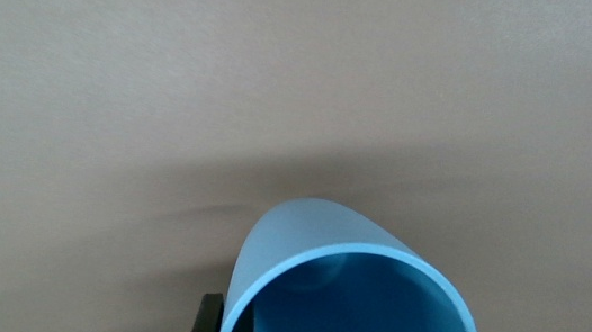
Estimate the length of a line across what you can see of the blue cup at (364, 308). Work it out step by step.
Real size ≈ 7.2 cm
Edge pixels: (226, 307), (468, 310)
Apparent size = √((468 − 226)² + (310 − 307)²) = 242 px
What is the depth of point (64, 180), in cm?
24.5
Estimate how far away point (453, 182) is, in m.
0.27
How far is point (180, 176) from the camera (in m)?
0.25
